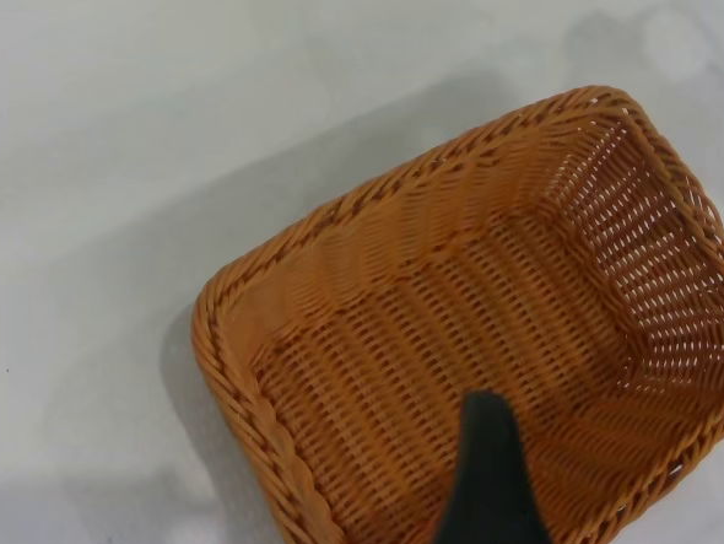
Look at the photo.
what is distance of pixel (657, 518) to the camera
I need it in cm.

That's 45.4 cm.

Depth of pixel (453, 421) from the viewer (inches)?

Estimated at 17.0 in.

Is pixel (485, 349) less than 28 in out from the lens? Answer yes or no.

yes

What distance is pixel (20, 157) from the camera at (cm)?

The camera is 42.2 cm from pixel (20, 157).

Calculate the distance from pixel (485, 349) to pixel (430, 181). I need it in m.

0.115 m

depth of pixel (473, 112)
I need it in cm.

It's 52.2 cm away.

